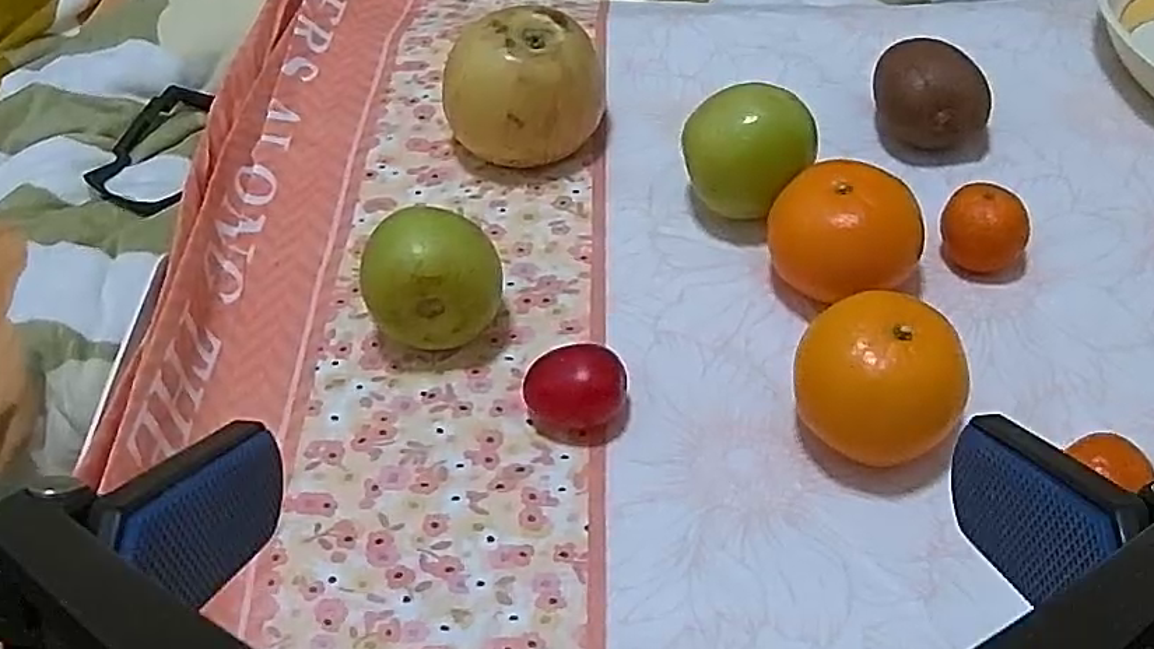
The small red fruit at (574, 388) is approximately 0.03 m in width.
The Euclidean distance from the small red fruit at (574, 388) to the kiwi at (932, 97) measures 0.20 m.
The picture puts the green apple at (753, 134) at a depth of 0.40 m.
